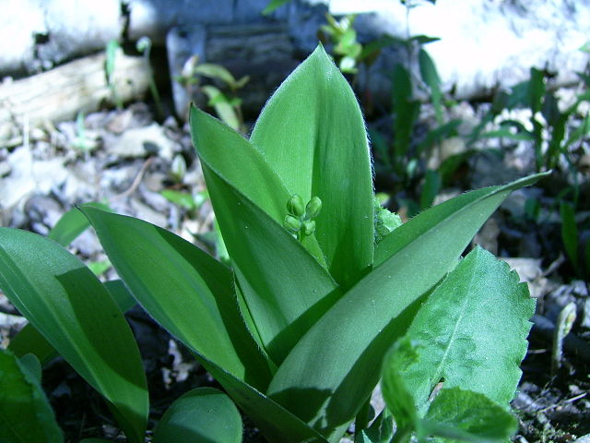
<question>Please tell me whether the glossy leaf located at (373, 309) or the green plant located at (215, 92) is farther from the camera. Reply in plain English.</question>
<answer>As for the glossy leaf located at (373, 309) and the green plant located at (215, 92), the farther away is the green plant.</answer>
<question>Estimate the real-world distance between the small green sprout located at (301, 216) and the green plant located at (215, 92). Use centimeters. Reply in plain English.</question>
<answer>The vector from the small green sprout located at (301, 216) to the green plant located at (215, 92) has a length of 50.2 cm.</answer>
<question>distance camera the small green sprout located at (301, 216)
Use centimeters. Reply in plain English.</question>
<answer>Relative to the camera, the small green sprout located at (301, 216) sits at a depth of 45.3 cm.</answer>
